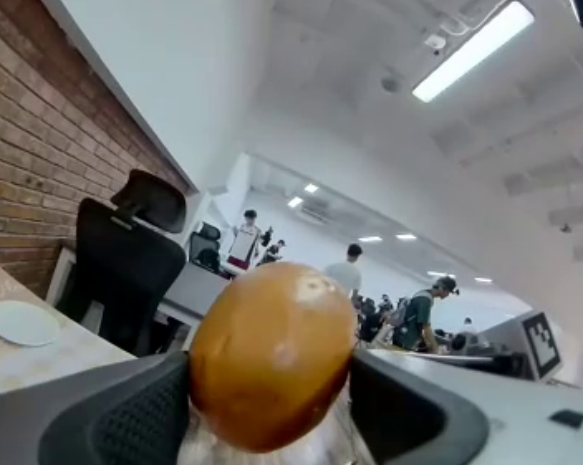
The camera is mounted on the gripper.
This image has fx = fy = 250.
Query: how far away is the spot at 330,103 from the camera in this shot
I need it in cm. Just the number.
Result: 307.1
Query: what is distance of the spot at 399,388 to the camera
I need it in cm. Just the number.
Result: 6.4
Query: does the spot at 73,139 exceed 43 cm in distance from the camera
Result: yes
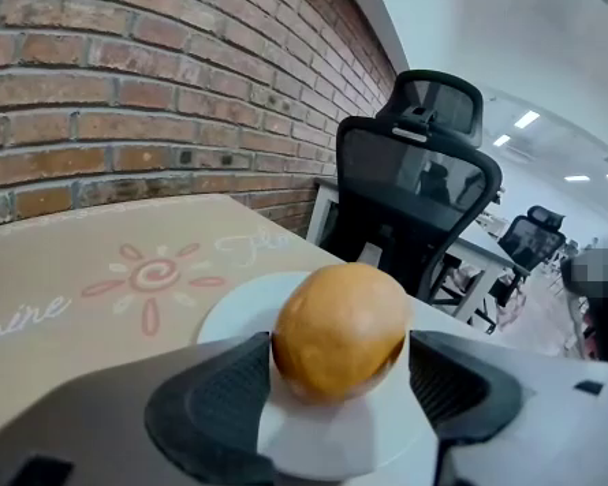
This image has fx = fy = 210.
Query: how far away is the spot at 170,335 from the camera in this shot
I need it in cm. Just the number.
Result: 12.2
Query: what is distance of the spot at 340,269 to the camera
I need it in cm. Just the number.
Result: 9.4
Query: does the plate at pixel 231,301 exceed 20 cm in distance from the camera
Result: no
